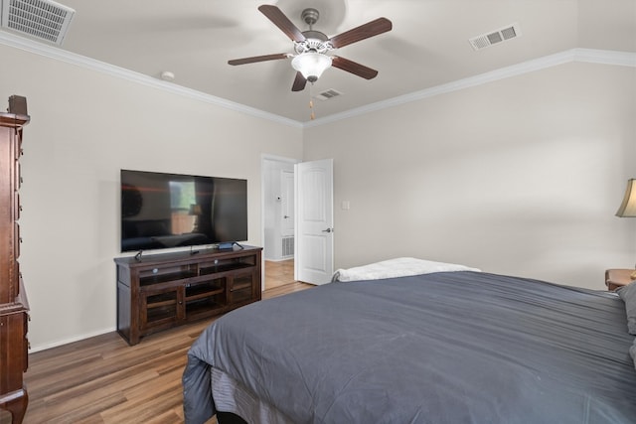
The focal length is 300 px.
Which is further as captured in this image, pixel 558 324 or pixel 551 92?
pixel 551 92

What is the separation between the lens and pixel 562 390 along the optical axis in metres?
0.82

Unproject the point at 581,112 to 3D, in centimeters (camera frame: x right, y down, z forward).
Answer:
(241, -91, 275)

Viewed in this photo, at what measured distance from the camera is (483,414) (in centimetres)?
76

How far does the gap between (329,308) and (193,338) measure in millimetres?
2019

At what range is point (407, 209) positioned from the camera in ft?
12.7

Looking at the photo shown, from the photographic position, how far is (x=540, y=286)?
1.92m

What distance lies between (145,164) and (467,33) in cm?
336

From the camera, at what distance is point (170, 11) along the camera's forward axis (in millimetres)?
2186

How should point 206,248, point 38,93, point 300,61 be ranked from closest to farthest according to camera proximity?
point 300,61 < point 38,93 < point 206,248

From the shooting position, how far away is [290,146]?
493 centimetres

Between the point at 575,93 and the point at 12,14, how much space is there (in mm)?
4675

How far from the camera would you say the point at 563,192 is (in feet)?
9.29

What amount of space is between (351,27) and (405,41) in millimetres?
526

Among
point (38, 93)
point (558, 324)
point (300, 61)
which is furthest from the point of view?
point (38, 93)

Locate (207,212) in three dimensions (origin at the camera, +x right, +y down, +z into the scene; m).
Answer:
(-1.32, 0.00, 3.58)

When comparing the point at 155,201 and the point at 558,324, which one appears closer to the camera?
the point at 558,324

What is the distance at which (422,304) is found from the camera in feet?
5.08

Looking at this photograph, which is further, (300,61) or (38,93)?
(38,93)

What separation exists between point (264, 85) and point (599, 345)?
138 inches

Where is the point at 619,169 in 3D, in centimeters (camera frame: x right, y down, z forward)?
(262, -37, 262)

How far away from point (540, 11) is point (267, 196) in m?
5.86

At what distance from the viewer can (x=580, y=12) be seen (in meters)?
2.19
